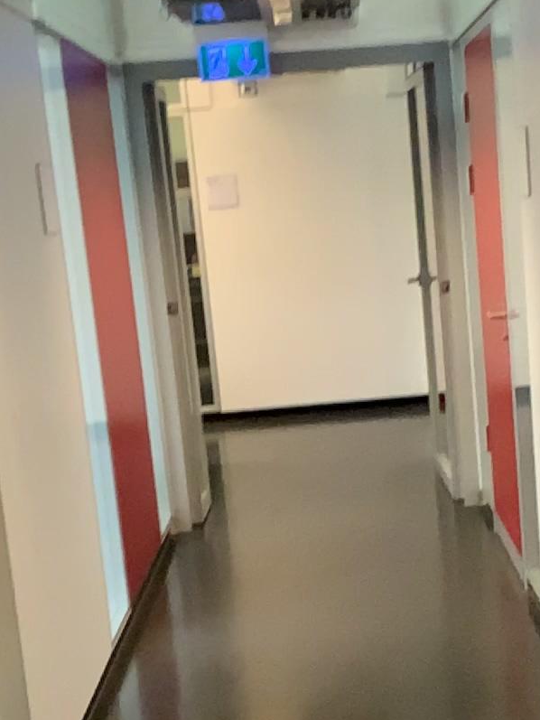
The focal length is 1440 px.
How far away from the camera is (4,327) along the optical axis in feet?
13.0

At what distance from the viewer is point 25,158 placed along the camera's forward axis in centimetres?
435

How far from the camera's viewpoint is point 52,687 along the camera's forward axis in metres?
3.99

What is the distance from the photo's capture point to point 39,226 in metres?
4.35

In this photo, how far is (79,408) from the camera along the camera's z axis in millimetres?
4562

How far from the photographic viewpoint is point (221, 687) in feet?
15.2
